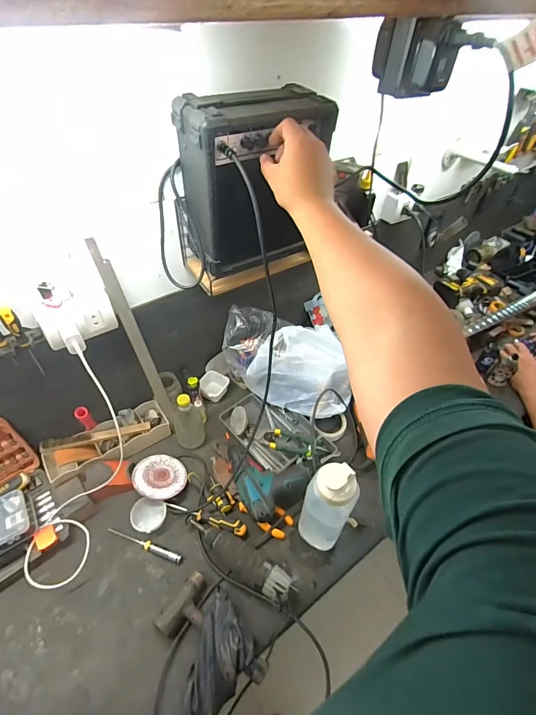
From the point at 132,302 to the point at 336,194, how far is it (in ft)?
1.72

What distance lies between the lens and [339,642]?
3.084 ft

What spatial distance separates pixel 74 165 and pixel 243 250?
29.2cm

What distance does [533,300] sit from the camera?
134.3 cm

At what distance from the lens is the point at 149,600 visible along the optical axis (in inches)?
27.26

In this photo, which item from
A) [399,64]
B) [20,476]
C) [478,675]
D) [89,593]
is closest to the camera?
[478,675]

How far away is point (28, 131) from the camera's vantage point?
1.634 feet

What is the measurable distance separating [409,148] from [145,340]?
0.85 meters

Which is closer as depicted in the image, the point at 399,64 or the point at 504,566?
the point at 504,566

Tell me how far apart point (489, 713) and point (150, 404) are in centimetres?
87.2

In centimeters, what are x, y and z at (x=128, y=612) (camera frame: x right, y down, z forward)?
(-26.7, 48.7, 68.0)

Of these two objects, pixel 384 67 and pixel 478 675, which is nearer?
pixel 478 675

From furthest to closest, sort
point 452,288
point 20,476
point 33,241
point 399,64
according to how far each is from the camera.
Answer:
point 452,288 → point 20,476 → point 33,241 → point 399,64

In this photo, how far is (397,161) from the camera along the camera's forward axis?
0.94 m

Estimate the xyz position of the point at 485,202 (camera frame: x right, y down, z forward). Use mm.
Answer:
(823, -588, 1351)

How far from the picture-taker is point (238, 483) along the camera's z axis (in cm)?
79.4

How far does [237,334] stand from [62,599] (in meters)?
0.65

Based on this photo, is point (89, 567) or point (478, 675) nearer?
point (478, 675)

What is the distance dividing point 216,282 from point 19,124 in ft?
1.18

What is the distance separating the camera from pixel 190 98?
51.8 cm

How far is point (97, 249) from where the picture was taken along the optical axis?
631mm

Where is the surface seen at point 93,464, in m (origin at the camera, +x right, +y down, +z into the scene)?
(-0.396, 0.243, 0.811)

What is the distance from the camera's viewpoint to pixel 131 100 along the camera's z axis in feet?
1.81
